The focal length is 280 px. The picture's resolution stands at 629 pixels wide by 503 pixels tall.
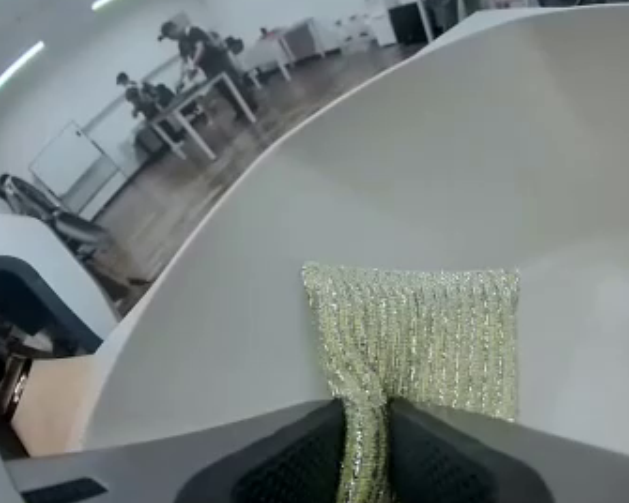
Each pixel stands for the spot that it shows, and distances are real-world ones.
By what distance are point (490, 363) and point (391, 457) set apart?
5.7 centimetres

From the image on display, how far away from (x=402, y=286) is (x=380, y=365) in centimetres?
3.4

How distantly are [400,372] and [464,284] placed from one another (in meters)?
0.047

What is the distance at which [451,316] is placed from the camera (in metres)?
0.108

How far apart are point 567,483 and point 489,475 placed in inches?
0.69

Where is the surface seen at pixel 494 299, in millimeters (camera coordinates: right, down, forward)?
(77, 21, 106)

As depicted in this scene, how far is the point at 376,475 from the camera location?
3.59 inches

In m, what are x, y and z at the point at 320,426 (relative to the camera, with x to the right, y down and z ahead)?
(0.000, 0.057, 0.084)

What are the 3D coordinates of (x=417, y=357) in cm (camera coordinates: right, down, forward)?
(4.1, 4.4, 10.6)

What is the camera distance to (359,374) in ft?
0.341

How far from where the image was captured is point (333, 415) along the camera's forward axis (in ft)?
0.302

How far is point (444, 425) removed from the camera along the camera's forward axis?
0.072 meters

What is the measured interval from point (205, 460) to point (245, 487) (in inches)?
0.46

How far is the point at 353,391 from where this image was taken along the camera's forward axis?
101mm

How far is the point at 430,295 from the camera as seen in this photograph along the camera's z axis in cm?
11.1

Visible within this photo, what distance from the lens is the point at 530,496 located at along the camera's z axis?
3.5cm

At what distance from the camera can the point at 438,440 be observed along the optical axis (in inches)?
2.58
